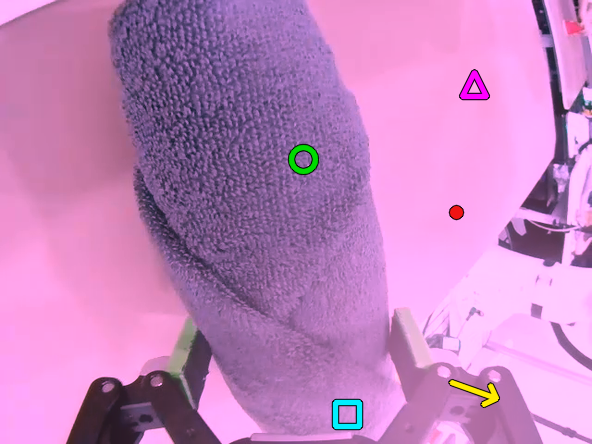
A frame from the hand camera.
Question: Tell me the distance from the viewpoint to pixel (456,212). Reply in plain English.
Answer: The distance between the lens and pixel (456,212) is 302 mm.

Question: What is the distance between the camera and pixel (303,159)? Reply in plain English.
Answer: The z-distance from the camera to pixel (303,159) is 96 mm.

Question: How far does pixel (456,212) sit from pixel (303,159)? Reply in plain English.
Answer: The distance of pixel (303,159) from pixel (456,212) is about 258 mm.

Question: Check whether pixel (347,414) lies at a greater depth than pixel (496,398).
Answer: yes

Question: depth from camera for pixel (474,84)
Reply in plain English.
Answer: Pixel (474,84) has a depth from the camera of 293 mm.

